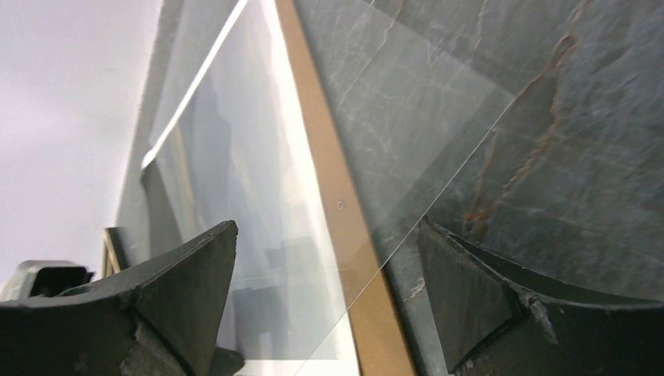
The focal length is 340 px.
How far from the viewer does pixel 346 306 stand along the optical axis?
0.185 meters

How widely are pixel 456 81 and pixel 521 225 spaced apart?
0.210ft

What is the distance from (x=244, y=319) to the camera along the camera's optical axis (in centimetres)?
27.6

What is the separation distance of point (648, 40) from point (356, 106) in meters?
0.118

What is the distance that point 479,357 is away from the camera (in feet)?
0.288

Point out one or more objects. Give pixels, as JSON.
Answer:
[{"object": "clear sheet", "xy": [438, 141]}]

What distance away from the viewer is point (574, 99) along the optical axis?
11.0 centimetres

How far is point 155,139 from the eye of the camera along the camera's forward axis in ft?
1.661

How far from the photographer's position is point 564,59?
11.2 centimetres

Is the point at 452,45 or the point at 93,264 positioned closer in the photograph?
the point at 452,45

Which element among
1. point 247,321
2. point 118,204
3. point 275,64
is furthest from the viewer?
point 118,204

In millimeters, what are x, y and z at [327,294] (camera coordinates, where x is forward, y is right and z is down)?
(198, -2, 62)

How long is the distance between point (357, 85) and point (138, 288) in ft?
0.486

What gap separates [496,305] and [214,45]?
338 millimetres

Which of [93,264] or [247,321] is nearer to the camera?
[247,321]

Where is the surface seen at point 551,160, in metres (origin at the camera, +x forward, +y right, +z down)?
(0.114, 0.075, -0.010)

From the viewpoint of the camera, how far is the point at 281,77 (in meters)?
0.238

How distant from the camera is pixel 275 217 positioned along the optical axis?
0.243 metres
